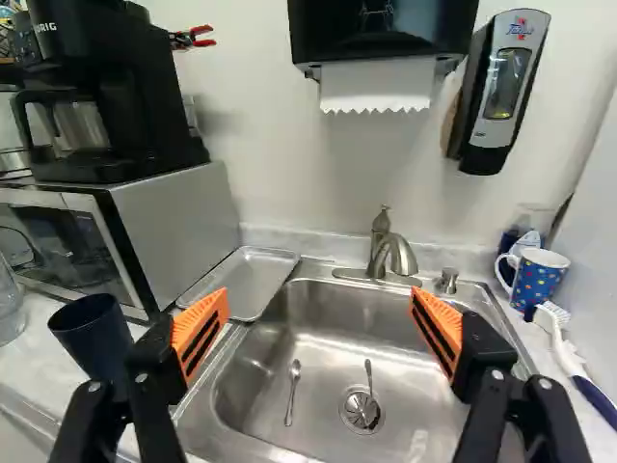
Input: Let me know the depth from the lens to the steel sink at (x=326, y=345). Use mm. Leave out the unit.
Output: 674
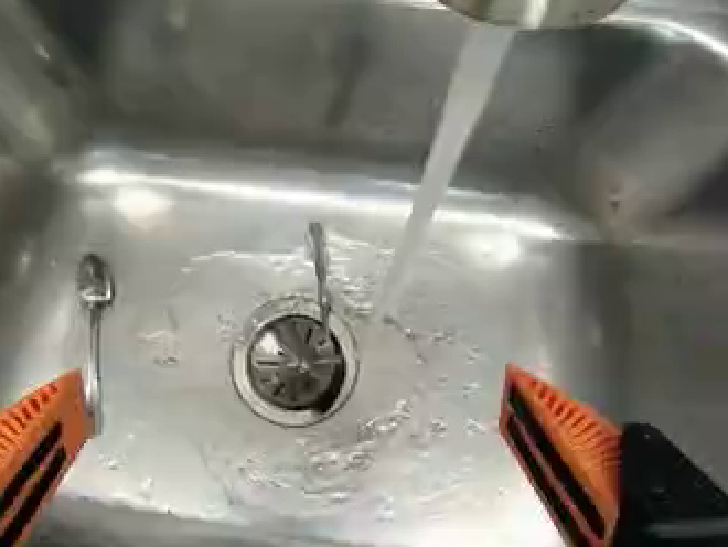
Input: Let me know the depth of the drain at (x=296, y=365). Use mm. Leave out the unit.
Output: 463
